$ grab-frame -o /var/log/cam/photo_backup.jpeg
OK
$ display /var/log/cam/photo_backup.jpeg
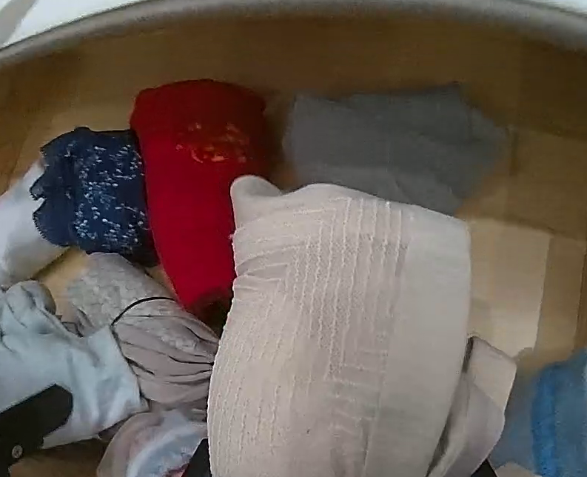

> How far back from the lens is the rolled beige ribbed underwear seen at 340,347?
About 0.090 meters
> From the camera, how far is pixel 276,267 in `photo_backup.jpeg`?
About 0.103 meters
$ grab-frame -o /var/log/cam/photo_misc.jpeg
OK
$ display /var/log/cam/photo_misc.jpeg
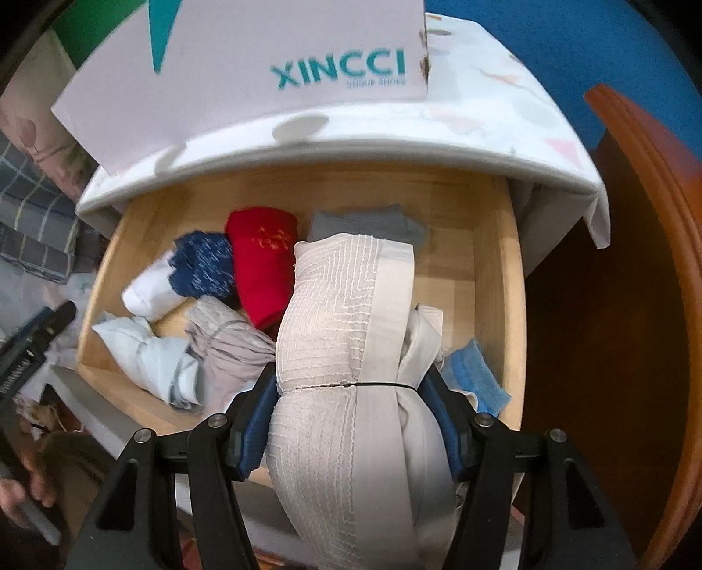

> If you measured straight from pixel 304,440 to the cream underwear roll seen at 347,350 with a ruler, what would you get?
About 0.032 meters
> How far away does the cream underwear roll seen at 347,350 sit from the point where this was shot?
About 0.089 meters
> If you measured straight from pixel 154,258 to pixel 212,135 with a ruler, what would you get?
About 0.238 meters
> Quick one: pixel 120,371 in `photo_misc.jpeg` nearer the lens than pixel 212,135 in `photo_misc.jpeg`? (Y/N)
N
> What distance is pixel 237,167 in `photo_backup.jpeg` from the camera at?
About 0.192 meters
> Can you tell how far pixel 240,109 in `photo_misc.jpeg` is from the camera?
About 0.126 meters
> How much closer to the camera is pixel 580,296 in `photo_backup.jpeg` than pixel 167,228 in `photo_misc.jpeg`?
0.142 meters
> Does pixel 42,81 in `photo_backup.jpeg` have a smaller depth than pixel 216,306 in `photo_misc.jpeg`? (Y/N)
N
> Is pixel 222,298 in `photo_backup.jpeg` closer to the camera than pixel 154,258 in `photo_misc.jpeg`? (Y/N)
Y
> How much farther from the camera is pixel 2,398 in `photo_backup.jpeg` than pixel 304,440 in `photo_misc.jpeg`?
0.083 meters
